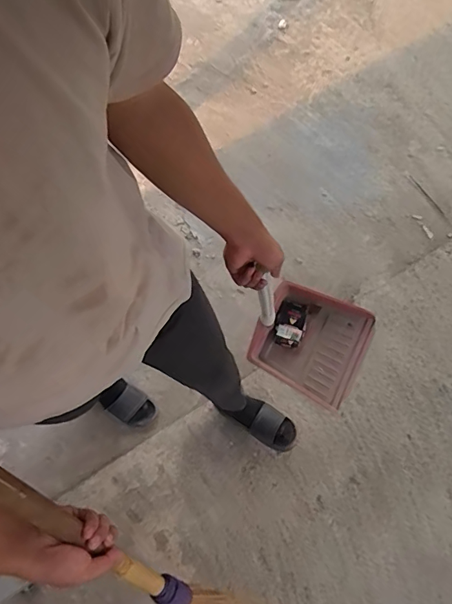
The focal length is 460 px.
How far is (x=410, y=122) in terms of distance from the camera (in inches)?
68.67

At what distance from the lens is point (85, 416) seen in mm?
1393

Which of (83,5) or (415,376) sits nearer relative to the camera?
(83,5)

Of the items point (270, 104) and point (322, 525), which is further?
point (270, 104)

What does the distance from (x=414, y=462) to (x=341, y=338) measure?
511 mm

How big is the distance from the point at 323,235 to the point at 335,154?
338 mm

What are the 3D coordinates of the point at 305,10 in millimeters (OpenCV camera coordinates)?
(341, -1245, 1966)

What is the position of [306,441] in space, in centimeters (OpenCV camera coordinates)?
(24.4, 42.2, 139.3)

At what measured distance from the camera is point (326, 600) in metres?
1.261

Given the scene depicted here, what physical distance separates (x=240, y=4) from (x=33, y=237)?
2.142 metres

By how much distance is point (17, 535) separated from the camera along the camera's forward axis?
49.3 centimetres

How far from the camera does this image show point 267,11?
1945mm

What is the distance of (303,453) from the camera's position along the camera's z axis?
138.3 cm

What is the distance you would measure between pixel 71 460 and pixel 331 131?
1.461m

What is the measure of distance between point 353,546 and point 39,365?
123.3cm

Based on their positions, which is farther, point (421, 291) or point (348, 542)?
point (421, 291)

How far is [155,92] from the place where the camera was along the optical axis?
484 mm

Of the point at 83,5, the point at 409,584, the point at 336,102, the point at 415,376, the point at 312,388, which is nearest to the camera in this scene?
the point at 83,5

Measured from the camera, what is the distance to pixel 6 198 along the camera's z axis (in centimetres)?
24.5

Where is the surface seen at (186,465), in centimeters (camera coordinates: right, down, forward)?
(-11.7, 49.1, 137.8)

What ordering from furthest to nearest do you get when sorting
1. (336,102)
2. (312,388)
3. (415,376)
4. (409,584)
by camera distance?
(336,102), (415,376), (409,584), (312,388)

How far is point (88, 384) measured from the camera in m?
0.514

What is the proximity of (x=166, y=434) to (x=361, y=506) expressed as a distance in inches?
24.03
